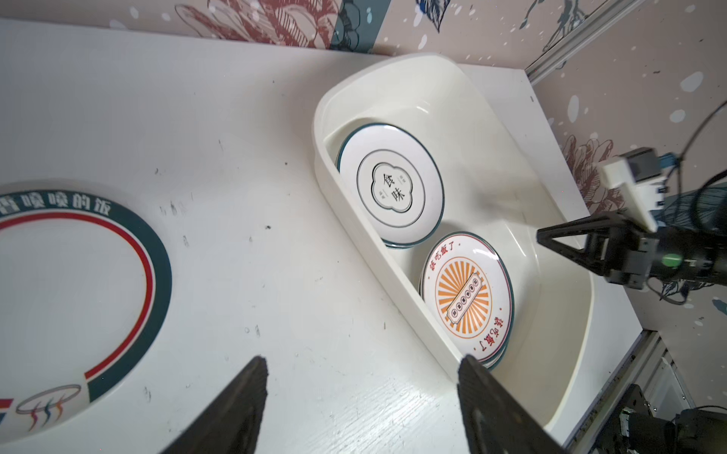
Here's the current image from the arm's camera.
From where this photo was taken, how far away is the surface at (114,345)? Use cm.

22.4

Which one is more distant from the lens: the surface at (327,50) or the surface at (181,66)?

surface at (327,50)

what depth is the shiny white plastic bin near (491,129) at
Use cm.

43.5

how far away is the surface at (523,40) from the camera in this shot
Use cm.

63.2

I'd like to know the distance between the shiny white plastic bin near (491,129) and the surface at (114,345). Use cm.

54.6

Tell me the distance between the camera and the surface at (255,242). Use cm.

30.0

